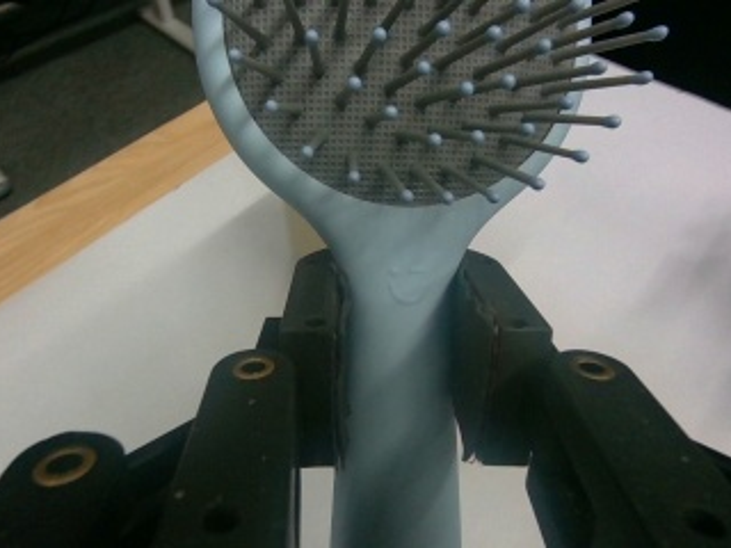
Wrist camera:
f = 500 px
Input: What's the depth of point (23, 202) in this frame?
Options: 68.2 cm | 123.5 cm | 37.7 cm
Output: 123.5 cm
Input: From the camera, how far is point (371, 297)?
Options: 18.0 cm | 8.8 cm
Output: 8.8 cm
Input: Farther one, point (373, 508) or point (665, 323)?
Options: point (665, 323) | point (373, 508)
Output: point (665, 323)
